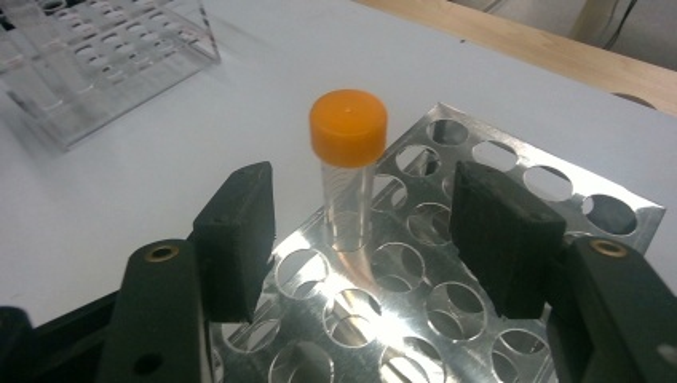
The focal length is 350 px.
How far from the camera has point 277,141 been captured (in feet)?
0.879

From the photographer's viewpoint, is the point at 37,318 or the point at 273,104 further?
the point at 273,104

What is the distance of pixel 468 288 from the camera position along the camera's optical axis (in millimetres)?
118

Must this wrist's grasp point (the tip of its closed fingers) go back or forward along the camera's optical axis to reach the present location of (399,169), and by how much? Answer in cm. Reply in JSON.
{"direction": "forward", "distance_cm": 3.9}

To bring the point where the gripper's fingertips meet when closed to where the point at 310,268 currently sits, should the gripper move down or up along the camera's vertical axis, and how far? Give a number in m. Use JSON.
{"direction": "down", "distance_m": 0.022}

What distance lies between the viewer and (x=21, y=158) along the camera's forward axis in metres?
0.268

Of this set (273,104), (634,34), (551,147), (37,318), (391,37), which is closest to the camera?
(37,318)

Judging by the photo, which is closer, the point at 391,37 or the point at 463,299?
the point at 463,299

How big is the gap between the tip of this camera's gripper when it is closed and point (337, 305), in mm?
34

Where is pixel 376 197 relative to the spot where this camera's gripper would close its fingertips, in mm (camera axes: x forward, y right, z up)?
(32, 7, 4)

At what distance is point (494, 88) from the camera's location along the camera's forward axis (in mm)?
290

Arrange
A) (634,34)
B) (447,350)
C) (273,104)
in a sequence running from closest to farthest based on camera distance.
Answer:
(447,350), (273,104), (634,34)

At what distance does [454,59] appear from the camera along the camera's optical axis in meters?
0.317

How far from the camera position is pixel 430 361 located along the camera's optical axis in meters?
0.105

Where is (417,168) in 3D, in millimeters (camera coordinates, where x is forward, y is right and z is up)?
(152, 35, 10)

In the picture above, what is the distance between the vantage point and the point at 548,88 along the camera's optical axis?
0.287m

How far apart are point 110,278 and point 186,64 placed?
0.690 ft

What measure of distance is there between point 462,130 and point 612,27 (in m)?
1.507

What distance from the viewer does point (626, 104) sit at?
10.69 inches

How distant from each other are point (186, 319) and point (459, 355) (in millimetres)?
85

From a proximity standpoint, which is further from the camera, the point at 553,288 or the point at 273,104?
the point at 273,104

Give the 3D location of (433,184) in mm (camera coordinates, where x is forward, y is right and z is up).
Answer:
(146, 40, 3)

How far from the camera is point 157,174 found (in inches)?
9.95

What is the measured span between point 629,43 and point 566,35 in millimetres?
246

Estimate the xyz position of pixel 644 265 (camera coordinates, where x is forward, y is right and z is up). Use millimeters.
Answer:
(64, 57, -14)

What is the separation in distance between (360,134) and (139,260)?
56mm

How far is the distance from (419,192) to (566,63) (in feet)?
1.000
